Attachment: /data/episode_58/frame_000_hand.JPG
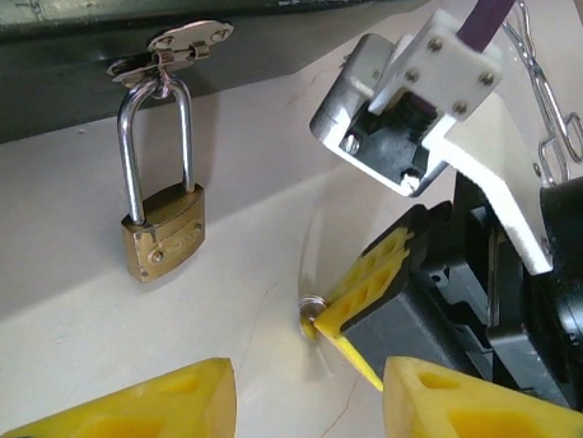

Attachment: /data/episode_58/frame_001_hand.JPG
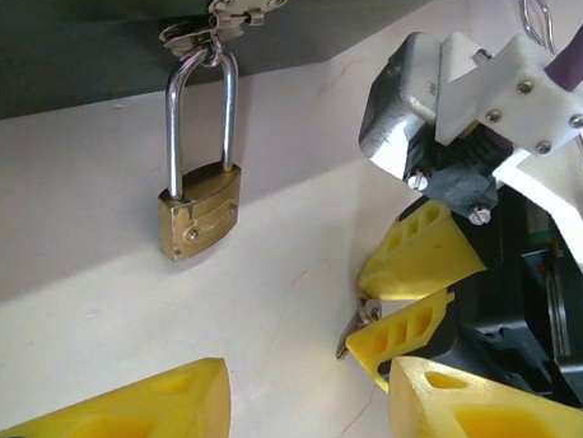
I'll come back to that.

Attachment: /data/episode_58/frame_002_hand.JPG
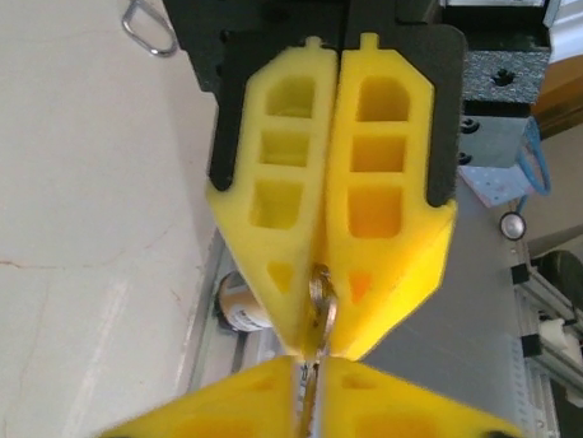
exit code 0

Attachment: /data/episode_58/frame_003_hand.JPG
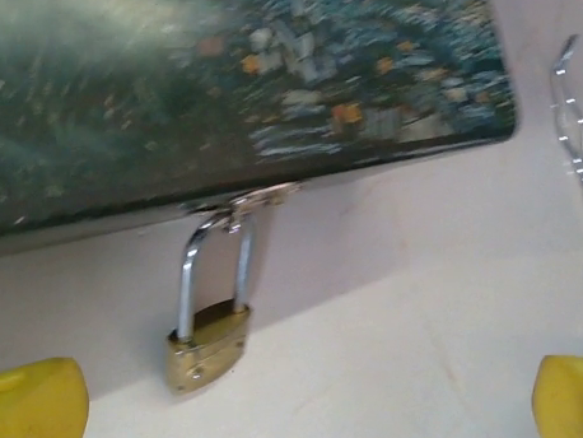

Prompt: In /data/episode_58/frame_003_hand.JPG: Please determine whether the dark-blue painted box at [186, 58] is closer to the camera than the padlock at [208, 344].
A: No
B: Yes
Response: B

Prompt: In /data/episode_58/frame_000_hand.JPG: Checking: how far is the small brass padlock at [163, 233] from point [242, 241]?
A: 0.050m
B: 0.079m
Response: A

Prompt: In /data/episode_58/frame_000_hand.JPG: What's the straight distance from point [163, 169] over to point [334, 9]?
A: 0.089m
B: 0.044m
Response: A

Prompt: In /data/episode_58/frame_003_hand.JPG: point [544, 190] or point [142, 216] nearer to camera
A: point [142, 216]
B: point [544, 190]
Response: A

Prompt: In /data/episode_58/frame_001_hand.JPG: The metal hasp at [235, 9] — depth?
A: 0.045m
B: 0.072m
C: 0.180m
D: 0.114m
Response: D

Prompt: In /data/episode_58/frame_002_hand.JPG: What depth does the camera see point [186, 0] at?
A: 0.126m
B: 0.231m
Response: A

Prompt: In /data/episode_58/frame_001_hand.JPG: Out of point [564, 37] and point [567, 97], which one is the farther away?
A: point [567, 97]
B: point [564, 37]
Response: B

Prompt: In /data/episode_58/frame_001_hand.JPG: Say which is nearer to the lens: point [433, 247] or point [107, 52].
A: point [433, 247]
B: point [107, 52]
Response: B

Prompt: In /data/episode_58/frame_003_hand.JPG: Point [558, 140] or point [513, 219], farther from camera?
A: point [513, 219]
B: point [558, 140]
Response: B

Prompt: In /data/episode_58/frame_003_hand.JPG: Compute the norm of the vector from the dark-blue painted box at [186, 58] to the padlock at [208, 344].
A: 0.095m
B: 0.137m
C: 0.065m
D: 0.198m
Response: A

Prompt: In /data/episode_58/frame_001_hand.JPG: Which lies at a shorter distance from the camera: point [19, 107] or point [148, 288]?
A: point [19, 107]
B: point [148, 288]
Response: A

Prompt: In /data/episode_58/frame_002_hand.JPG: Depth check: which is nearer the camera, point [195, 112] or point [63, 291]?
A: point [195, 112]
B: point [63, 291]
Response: B

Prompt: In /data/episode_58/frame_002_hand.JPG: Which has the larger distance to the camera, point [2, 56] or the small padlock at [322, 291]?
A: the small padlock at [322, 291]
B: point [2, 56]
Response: B

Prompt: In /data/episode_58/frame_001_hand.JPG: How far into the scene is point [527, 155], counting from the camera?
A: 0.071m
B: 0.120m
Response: B

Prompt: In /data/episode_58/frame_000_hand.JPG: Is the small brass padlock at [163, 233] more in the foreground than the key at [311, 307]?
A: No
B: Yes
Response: B

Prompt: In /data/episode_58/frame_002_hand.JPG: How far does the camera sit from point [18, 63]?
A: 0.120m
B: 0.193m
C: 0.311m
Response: C

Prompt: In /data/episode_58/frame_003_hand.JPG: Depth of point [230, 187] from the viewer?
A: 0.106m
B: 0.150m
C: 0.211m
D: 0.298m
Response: A

